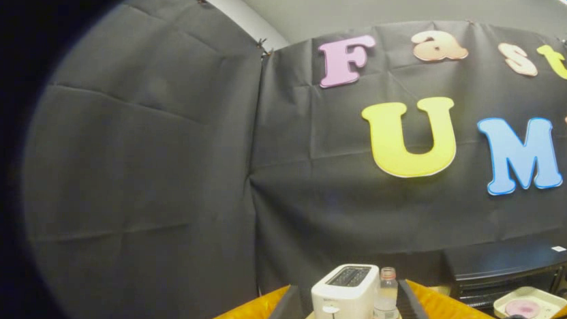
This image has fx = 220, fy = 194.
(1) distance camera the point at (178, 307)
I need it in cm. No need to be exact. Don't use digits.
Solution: fifty centimetres
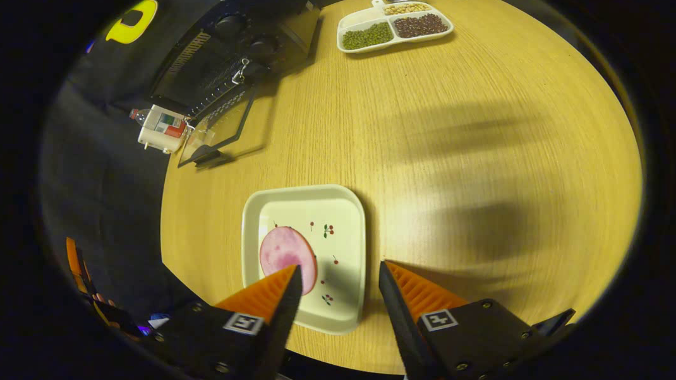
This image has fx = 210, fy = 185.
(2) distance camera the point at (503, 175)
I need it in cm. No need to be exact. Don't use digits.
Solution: twelve centimetres
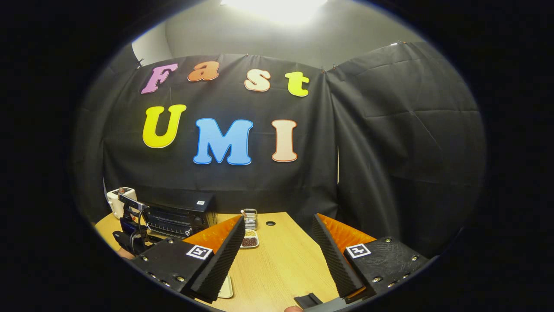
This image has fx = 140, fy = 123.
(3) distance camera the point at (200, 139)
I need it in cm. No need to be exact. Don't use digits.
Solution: seventy-one centimetres
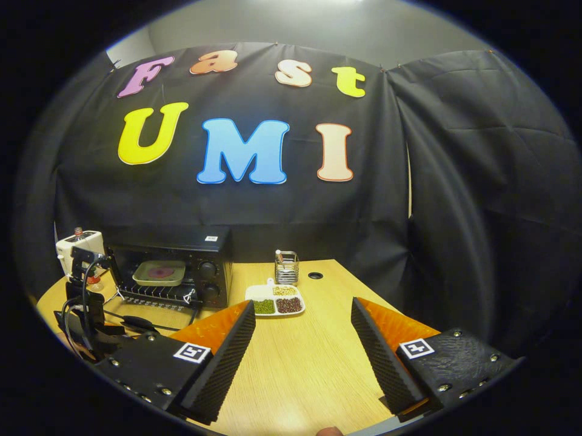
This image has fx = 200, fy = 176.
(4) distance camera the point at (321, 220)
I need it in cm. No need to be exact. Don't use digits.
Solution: eighty centimetres
